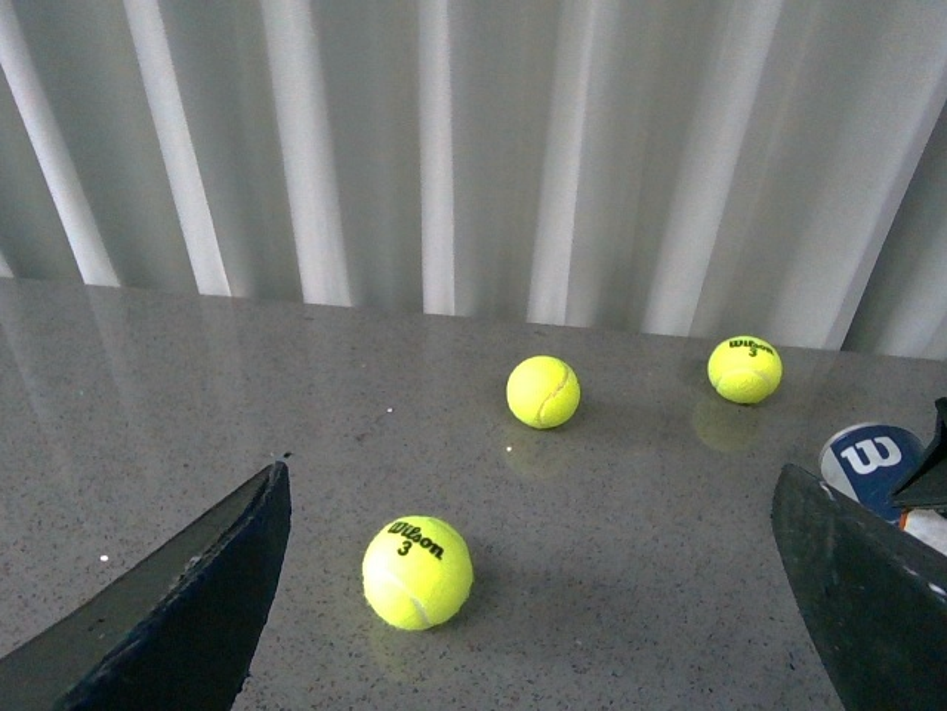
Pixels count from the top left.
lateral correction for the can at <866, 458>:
right
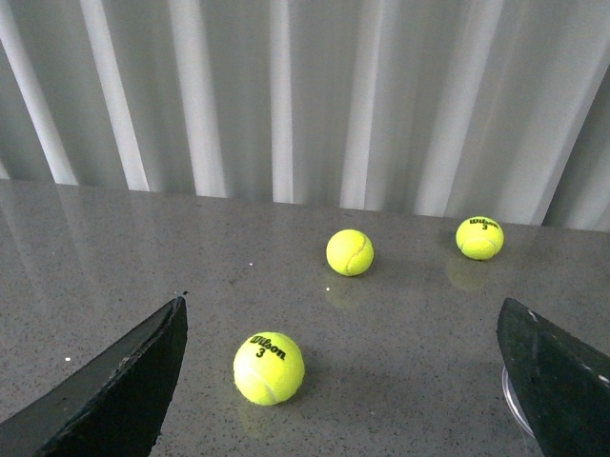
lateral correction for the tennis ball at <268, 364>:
left
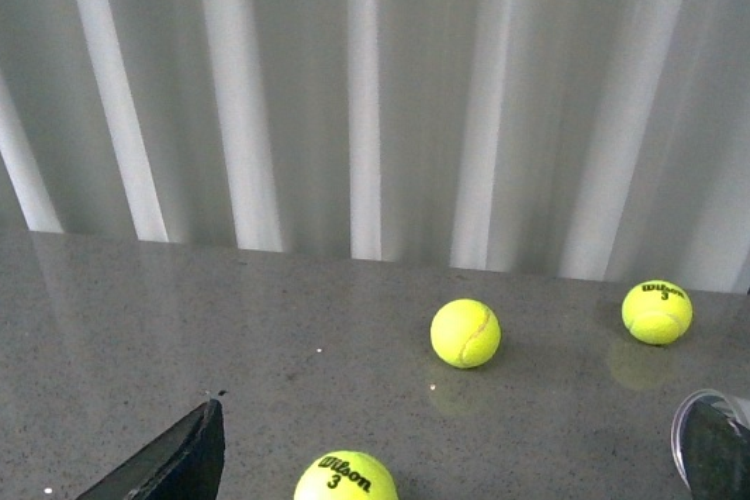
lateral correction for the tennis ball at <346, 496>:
left
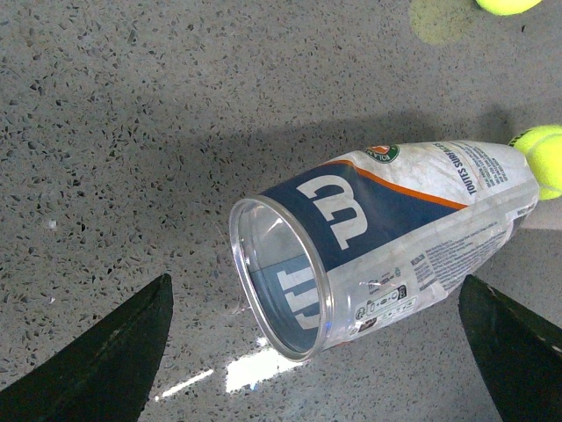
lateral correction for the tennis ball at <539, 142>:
right
